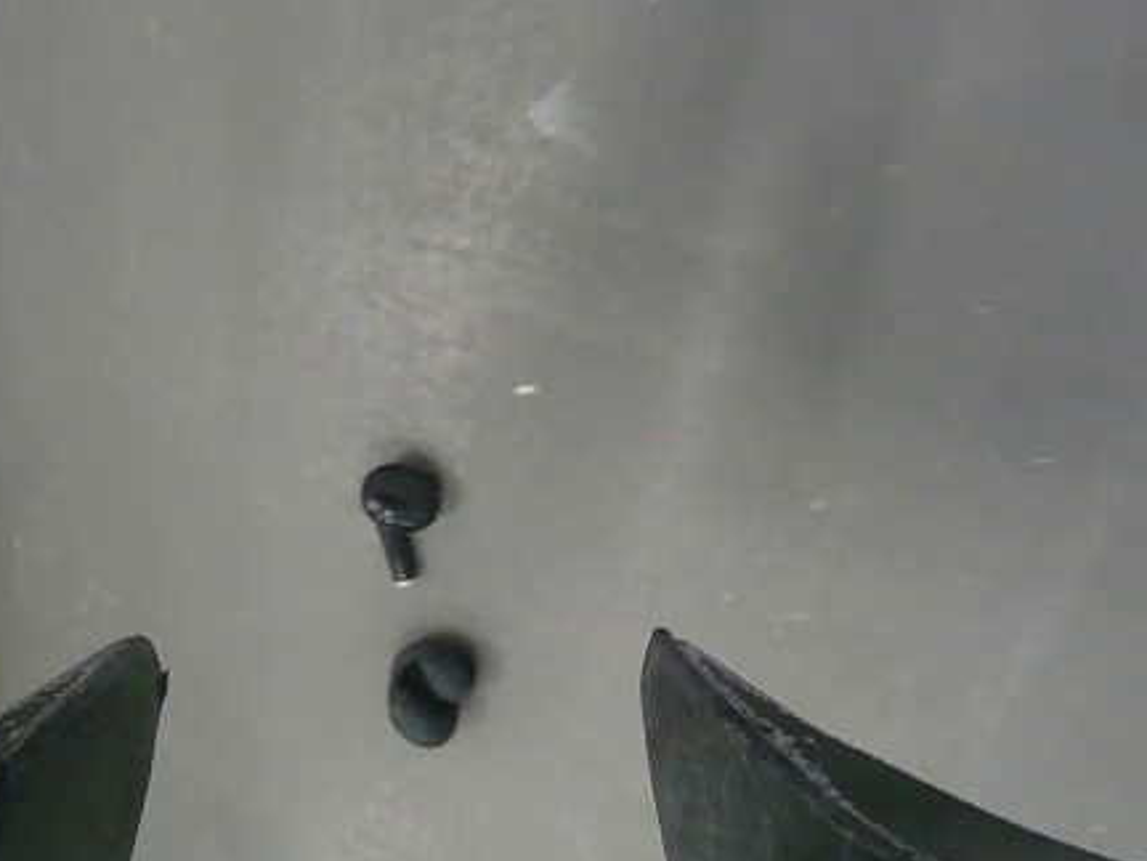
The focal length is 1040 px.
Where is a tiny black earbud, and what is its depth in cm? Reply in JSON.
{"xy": [436, 670], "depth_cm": 25.0}
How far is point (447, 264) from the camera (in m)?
0.220
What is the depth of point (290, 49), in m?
0.219
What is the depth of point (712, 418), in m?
0.205
